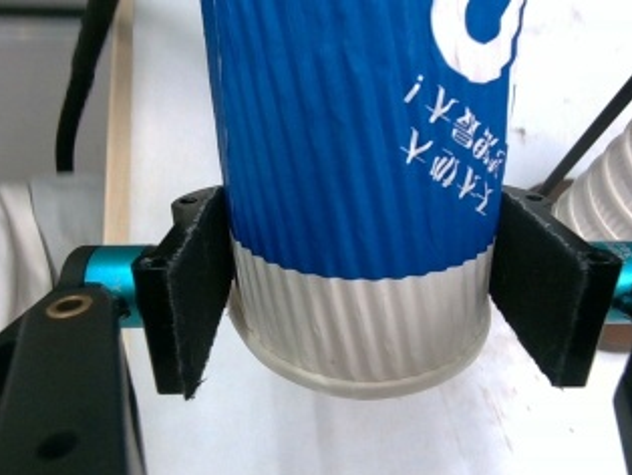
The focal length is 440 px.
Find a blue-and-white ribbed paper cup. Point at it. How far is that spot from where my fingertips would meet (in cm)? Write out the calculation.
Where the fingertips would meet: pixel (356, 266), depth ~ 11.2 cm
Blue-and-white ribbed paper cup: pixel (361, 83), depth ~ 7.0 cm
Forward = object depth - fingertip depth = 7.0 - 11.2 = -4.2 cm
Right of the fingertips ~ -0.3 cm
Down from the fingertips ~ -3.2 cm
Distance = sqrt(forward**2 + right**2 + down**2) = sqrt((-4.2)**2 + (-0.3)**2 + (-3.2)**2) = 5.3 cm
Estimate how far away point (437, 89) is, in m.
0.072
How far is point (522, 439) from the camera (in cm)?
20.1
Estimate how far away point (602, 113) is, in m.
0.194
